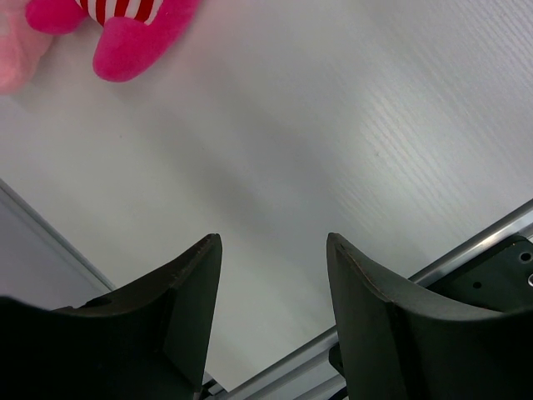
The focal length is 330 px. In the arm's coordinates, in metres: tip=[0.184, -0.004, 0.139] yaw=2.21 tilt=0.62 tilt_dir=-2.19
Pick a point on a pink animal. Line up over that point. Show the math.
Pink animal: at (141, 28)
Where the gripper would land: (307, 181)
Offset right in the picture ≈ -0.102 m
Offset up in the picture ≈ 0.109 m
Picture right, in the arm's axes = (cos(yaw), sin(yaw)) = (cos(2.21), sin(2.21)) = (-0.597, 0.803)
Picture up, in the arm's axes = (-sin(yaw), cos(yaw)) = (-0.803, -0.597)
Move = offset right * picture right + offset up * picture up = -0.102 * (-0.597, 0.803) + 0.109 * (-0.803, -0.597) = (-0.027, -0.147) m
Goal = tip + move = (0.184, -0.004) + (-0.027, -0.147) = (0.157, -0.151) m
Distance to move = sqrt((-0.027)^2 + (-0.147)^2) = 0.149 m
Lined up before moving (within 0.02 m)? 0.149 >= 0.02, so no
